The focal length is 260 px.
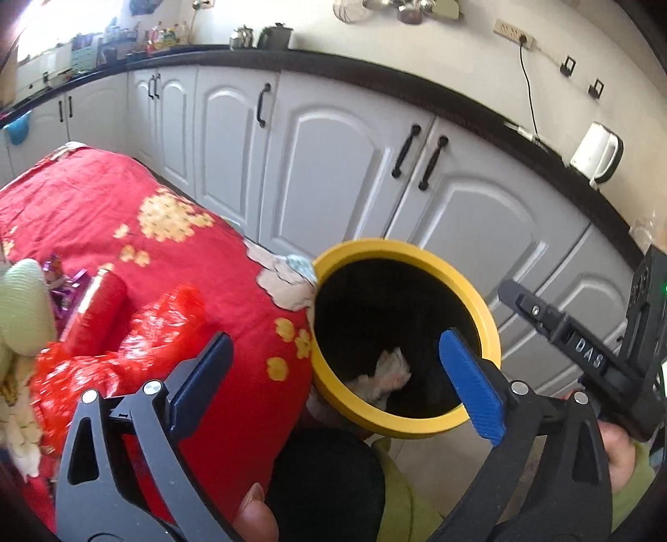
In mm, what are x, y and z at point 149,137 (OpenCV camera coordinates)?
(-946, -661, 950)

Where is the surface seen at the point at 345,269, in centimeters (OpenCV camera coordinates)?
(1.7, 0.5, 34.9)

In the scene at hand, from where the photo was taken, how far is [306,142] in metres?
0.58

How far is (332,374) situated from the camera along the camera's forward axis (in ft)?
0.71

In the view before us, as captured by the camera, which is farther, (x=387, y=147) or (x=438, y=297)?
(x=387, y=147)

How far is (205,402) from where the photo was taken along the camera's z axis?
79 millimetres

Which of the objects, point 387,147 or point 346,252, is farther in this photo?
point 387,147

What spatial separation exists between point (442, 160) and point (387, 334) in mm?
355

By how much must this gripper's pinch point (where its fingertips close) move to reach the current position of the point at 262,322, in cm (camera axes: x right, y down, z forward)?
(-5.0, 0.6, 4.6)

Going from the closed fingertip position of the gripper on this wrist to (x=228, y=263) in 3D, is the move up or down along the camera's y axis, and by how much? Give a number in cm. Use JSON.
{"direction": "up", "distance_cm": 3.7}

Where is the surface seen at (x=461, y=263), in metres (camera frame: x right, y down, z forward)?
(0.293, -0.005, 0.534)

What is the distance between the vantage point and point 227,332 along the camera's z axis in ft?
0.53

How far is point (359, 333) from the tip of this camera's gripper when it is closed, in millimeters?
374

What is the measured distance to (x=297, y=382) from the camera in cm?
17.8

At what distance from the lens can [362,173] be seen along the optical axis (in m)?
0.55

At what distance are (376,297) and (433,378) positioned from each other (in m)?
0.17

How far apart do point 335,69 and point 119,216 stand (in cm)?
48.1

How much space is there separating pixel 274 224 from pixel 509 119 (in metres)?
0.94

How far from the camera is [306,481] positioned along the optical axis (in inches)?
6.80

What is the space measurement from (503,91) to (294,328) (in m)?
1.04

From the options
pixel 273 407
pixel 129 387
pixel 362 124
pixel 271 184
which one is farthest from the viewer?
pixel 271 184

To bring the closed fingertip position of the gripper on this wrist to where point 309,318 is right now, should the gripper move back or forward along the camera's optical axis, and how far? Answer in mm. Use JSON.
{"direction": "forward", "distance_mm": 80}

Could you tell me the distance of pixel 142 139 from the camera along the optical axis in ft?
3.30

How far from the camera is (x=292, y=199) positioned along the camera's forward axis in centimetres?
69.8

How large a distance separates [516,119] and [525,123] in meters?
0.04

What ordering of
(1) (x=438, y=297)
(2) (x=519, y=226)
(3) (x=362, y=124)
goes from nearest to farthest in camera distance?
(1) (x=438, y=297), (2) (x=519, y=226), (3) (x=362, y=124)

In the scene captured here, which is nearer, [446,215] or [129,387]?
[129,387]
